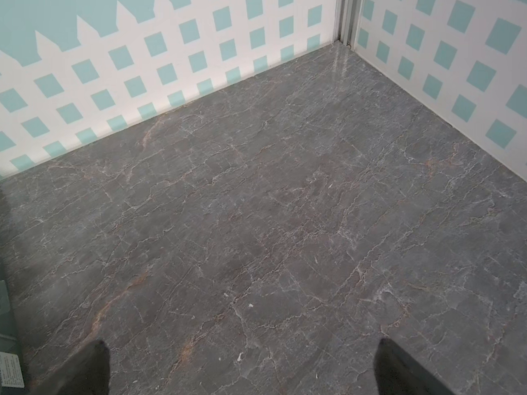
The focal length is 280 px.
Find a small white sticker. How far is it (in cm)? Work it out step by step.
Position in the image: (12, 379)
Edge pixels: (8, 353), (13, 387)
Span in the image = sqrt((13 - 8)^2 + (387 - 353)^2) = 34 px
Real span: about 3.2 cm
Distance from the camera = focal length * real span / span in the image = 280 * 3.2 / 34 = 26.4 cm
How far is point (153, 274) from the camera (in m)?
0.331
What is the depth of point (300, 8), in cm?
51.3
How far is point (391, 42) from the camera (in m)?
0.489
